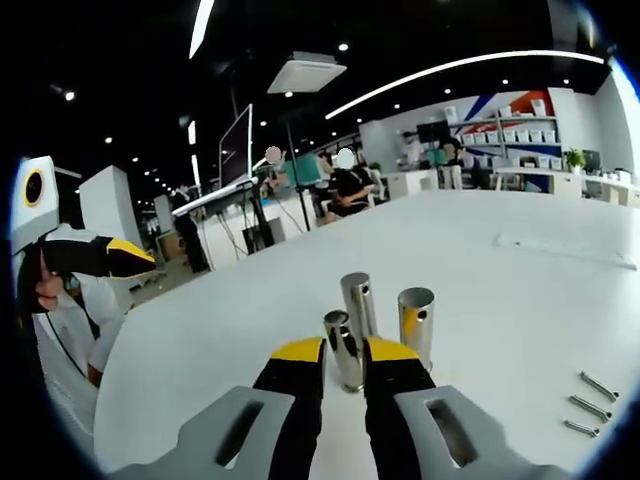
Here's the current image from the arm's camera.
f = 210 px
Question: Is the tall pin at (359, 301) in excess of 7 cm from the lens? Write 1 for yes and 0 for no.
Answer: 1

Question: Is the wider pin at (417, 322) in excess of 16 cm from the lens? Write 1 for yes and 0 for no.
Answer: 0

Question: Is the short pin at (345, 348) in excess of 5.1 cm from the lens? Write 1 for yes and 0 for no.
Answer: 1

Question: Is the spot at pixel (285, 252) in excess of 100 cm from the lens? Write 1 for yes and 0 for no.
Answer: 0

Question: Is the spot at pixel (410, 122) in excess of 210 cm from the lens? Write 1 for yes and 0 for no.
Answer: 1

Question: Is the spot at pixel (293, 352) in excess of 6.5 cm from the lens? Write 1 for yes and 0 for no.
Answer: 1

